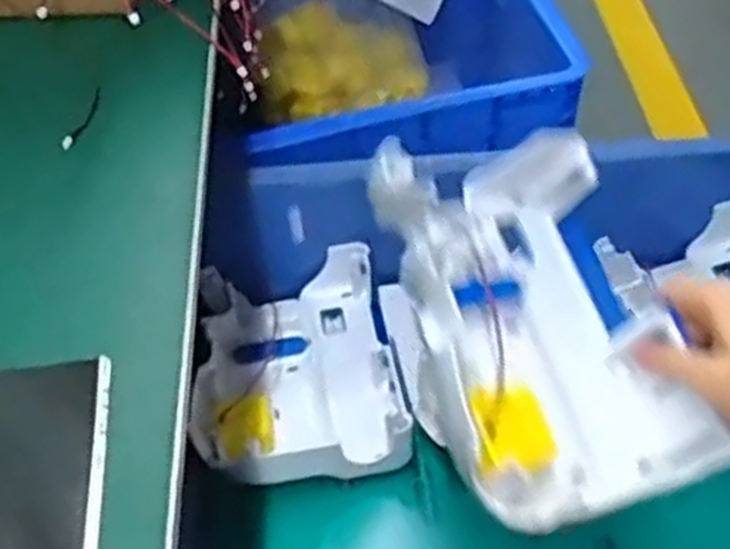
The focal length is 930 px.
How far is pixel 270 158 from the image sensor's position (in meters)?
0.69

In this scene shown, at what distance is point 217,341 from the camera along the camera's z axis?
2.247 feet

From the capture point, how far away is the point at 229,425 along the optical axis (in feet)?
2.10

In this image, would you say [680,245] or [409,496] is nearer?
[409,496]

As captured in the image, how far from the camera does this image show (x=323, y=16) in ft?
3.26

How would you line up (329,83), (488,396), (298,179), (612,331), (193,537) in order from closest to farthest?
(488,396) → (612,331) → (193,537) → (298,179) → (329,83)

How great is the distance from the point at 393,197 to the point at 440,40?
1.973 ft

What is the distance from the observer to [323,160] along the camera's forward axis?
2.276 ft

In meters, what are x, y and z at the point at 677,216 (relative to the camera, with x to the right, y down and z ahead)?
(0.260, -0.049, 0.776)

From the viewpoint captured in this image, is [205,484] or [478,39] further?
[478,39]

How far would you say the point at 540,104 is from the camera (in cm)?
74.3

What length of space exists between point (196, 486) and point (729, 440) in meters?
0.34

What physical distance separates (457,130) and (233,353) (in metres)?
0.25

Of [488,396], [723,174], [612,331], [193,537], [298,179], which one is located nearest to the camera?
[488,396]

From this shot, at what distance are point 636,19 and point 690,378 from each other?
148.7 cm

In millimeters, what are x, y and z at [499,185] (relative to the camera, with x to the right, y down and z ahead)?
(75, -50, 520)

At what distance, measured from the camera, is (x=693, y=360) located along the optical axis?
443mm

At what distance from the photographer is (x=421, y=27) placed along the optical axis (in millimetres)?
993

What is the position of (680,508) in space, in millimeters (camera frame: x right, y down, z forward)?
(205, 151, 622)

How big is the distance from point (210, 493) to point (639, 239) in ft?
1.34

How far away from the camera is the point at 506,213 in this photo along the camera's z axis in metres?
0.52

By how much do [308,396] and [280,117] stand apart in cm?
38.1

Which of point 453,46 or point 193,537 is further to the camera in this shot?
point 453,46
